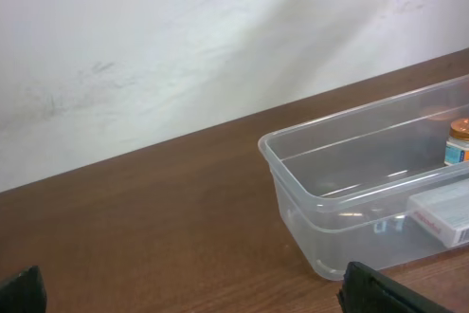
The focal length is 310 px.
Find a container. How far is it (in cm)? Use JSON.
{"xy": [356, 159], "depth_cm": 34.8}
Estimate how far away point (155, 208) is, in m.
0.437
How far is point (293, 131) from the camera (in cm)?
32.1
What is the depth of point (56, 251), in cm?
40.8
